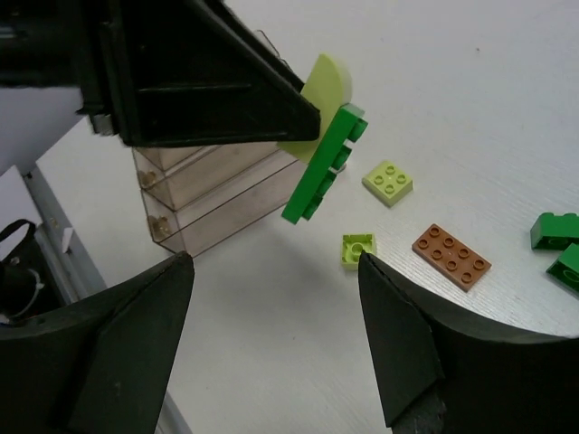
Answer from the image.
<question>Suppose the green lego near column 348, row 126 stays put and the orange-brown lego near column 437, row 246 is blown toward it. Would the orange-brown lego near column 437, row 246 drift to the right in the photo?</question>
<answer>no</answer>
<question>Were the green lego near column 348, row 126 swapped with the orange-brown lego near column 437, row 246, would the green lego near column 348, row 126 move toward the right side of the frame?</question>
<answer>yes</answer>
